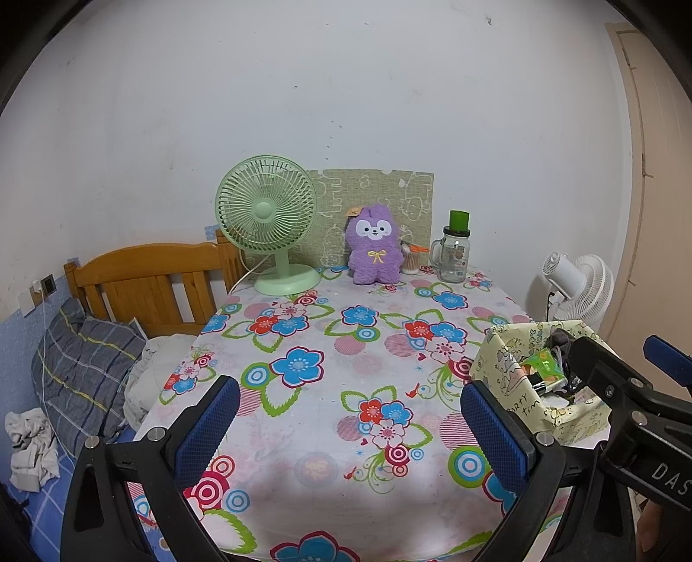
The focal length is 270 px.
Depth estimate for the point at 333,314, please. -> Roughly 53.6 centimeters.
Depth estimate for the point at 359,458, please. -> Roughly 25.4 centimeters.
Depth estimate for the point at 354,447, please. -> Roughly 26.8 centimeters.
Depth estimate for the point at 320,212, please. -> Roughly 71.3 centimeters.
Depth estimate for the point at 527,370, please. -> Roughly 25.6 centimeters.
